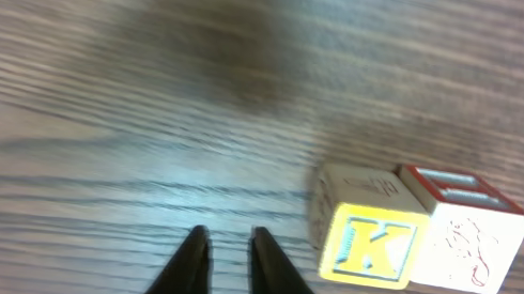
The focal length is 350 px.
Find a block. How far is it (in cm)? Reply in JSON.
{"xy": [479, 220], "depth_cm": 10.6}
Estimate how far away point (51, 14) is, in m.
0.125
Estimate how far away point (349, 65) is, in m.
0.124
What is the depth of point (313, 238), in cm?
13.8
